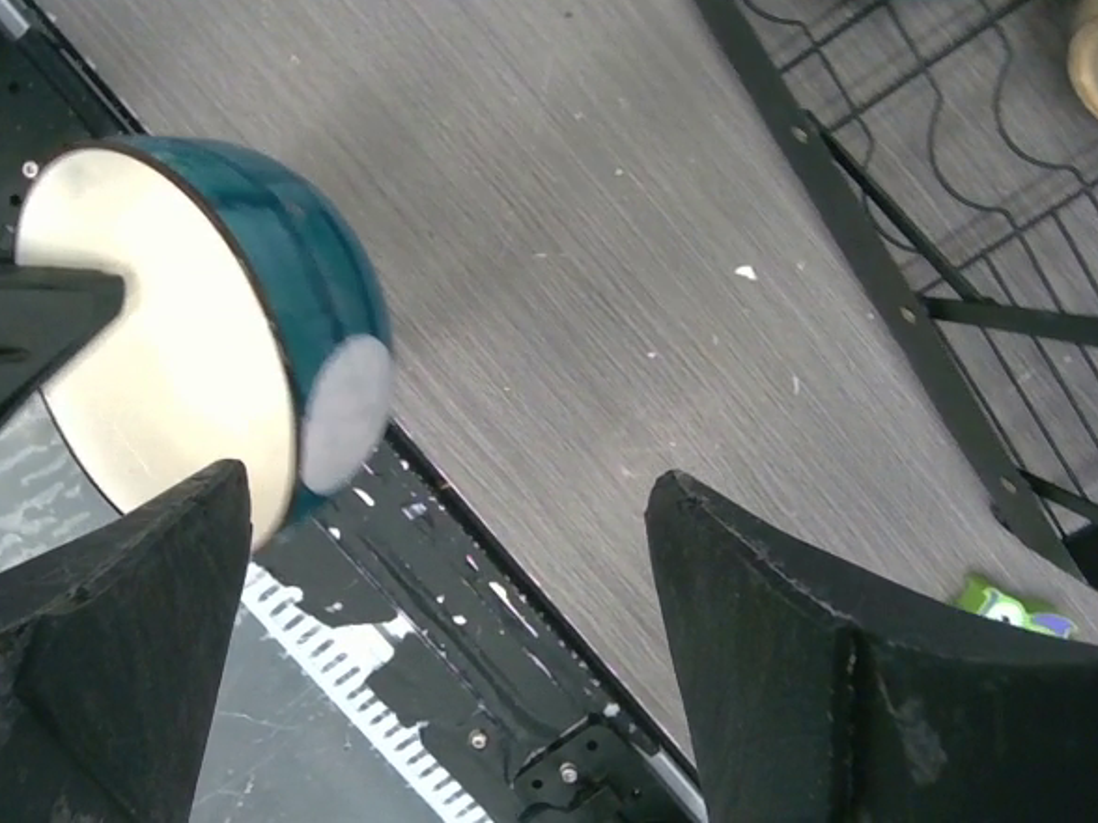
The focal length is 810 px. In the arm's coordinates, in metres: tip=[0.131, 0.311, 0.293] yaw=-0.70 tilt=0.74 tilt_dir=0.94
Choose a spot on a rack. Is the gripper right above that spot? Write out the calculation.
Rack: at (1057, 277)
Spot straight below the gripper: (488, 347)
Offset right in the image ≈ 0.281 m
Offset up in the image ≈ 0.039 m
Image right, in the arm's axes = (cos(yaw), sin(yaw)) = (cos(-0.70), sin(-0.70)) = (0.765, -0.644)
Image up, in the arm's axes = (-sin(yaw), cos(yaw)) = (0.644, 0.765)
Move = offset right × image right + offset up × image up = 0.281 × (0.765, -0.644) + 0.039 × (0.644, 0.765) = (0.240, -0.151) m
Target = tip + move = (0.131, 0.311) + (0.240, -0.151) = (0.371, 0.160) m
Distance to move = √(0.240² + (-0.151)²) = 0.284 m
Lined up (within 0.02 m)? 0.284 ≥ 0.02, so no
